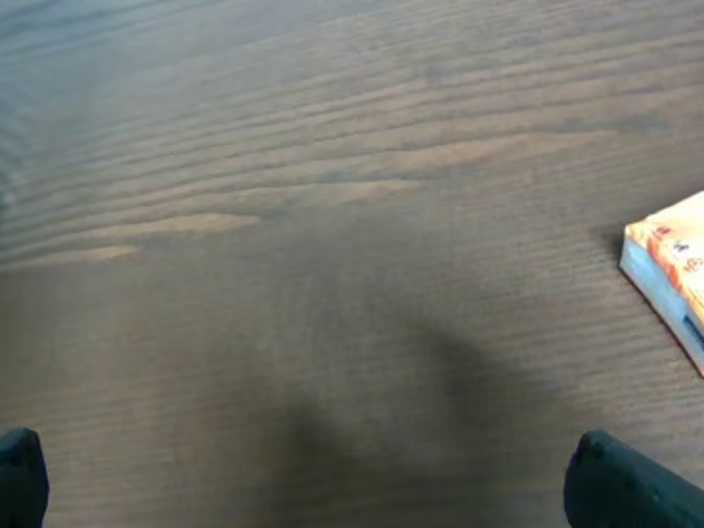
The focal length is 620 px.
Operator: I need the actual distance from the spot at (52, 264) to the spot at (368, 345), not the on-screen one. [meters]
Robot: 0.166 meters
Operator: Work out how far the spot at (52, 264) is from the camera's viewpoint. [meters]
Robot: 0.295 meters
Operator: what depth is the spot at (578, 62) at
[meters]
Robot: 0.304 meters
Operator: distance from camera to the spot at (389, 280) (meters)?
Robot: 0.255 meters
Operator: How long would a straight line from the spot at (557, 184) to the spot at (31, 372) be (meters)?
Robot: 0.240 meters
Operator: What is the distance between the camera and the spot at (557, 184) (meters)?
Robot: 0.266 meters
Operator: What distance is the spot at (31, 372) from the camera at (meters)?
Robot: 0.263 meters
